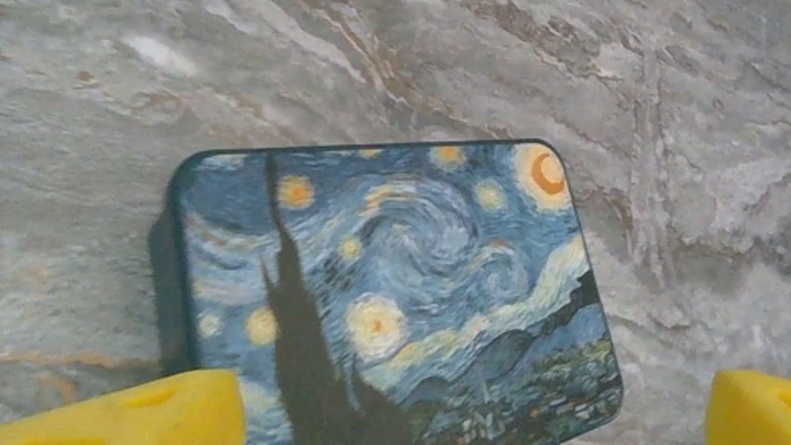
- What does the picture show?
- A dark tin-like box with a Starry Night print on its top sits on a grey marbled surface, with yellow gripper fingers at the bottom edge.
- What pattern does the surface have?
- Grey marbling with brownish veins
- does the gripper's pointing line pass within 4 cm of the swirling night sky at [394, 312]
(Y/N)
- N
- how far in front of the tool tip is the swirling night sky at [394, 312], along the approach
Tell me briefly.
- 10.9 cm or so.
